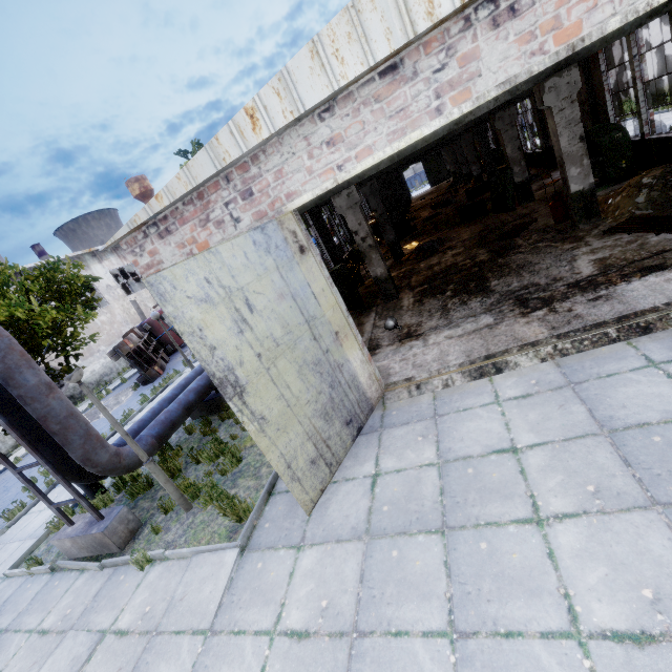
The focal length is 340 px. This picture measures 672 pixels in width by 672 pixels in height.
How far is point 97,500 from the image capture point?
8.14 m

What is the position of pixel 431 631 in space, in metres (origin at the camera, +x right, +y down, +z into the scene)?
(0.88, 2.74, 3.11)

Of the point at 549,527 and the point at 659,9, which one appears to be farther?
the point at 659,9

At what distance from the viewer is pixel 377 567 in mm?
3867

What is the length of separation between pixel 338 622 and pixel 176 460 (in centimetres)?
610

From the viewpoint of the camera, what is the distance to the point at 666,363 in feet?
14.6

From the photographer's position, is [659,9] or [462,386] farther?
[659,9]

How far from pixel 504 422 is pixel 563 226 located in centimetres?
850

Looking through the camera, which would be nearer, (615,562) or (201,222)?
(615,562)

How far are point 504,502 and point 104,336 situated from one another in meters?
31.7

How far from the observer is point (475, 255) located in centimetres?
1183

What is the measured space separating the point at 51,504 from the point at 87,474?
29.3 inches

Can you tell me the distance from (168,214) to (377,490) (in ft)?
19.3

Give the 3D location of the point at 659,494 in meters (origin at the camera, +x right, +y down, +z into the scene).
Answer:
(3.10, 1.51, 3.22)

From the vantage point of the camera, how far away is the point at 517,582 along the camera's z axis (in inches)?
123

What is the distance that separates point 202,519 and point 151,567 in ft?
3.21

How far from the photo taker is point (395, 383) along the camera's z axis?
6930mm

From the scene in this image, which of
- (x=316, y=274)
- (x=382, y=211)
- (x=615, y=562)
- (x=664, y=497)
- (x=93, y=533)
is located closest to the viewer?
(x=615, y=562)

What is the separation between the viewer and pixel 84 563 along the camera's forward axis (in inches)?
252

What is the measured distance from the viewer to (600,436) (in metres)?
4.00

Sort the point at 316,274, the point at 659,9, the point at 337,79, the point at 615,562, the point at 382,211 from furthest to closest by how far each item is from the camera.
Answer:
the point at 382,211 → the point at 659,9 → the point at 316,274 → the point at 337,79 → the point at 615,562

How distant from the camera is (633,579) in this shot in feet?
9.14

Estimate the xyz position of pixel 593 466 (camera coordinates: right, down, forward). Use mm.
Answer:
(2862, 1451, 3730)
